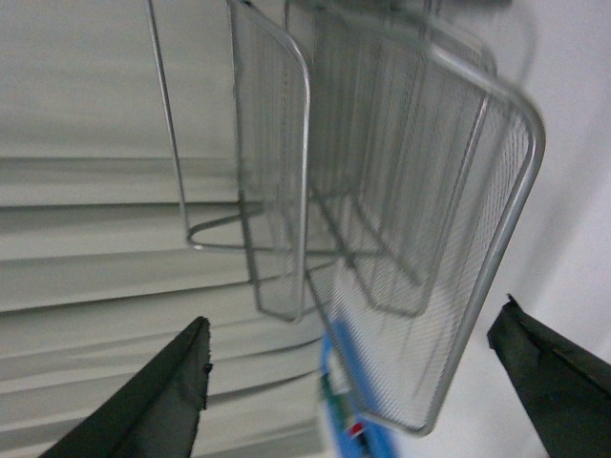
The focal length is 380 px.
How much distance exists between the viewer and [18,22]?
0.411 metres

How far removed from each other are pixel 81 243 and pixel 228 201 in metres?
0.229

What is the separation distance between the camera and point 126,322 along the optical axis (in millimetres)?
680

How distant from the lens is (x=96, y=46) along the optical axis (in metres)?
0.438

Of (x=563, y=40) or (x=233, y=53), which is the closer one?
(x=563, y=40)

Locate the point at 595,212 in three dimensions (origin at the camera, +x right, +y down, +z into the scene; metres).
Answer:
(0.175, -0.013, 0.228)

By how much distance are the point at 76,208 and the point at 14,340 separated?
28.6cm

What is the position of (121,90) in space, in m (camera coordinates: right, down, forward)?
(-0.230, -0.179, 0.471)

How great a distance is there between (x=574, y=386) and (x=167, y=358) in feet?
0.273

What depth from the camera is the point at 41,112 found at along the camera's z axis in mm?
465

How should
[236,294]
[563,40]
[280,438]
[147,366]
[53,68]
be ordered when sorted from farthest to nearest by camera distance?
[280,438] > [236,294] > [53,68] > [563,40] > [147,366]

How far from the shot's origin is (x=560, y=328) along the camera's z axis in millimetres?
263

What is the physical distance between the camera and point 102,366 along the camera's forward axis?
0.725 m

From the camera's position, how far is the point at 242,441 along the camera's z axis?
3.376 ft

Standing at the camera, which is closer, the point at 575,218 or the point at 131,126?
the point at 575,218

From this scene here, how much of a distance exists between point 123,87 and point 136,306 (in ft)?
1.231

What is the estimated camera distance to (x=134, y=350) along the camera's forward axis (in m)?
0.726
